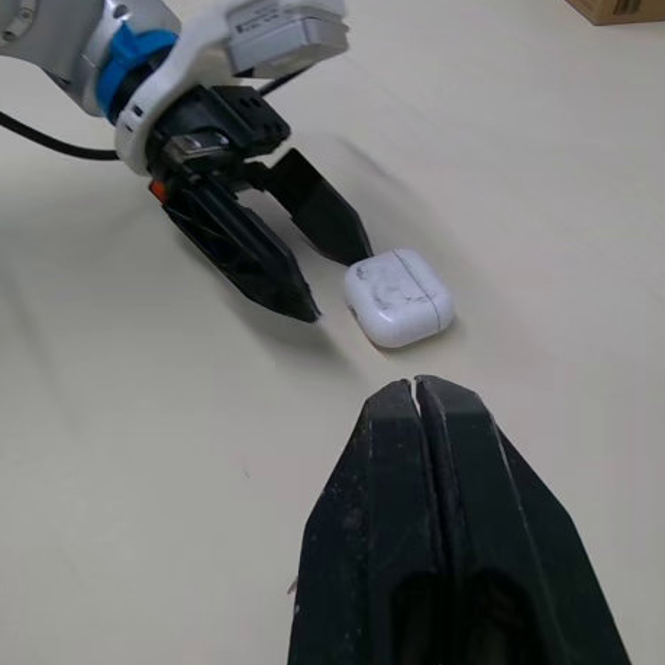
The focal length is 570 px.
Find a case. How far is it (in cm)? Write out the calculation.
Pixel: (400, 296)
Edges: (354, 315), (440, 281)
Apparent span = √((440 − 354)² + (315 − 281)²) = 92 px
Physical span ≈ 4.4 cm
Depth = focal length × physical span / apparent span = 570 × 4.4 / 92 = 27.3 cm
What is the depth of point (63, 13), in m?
0.237
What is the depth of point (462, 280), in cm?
29.0
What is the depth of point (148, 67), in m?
0.241
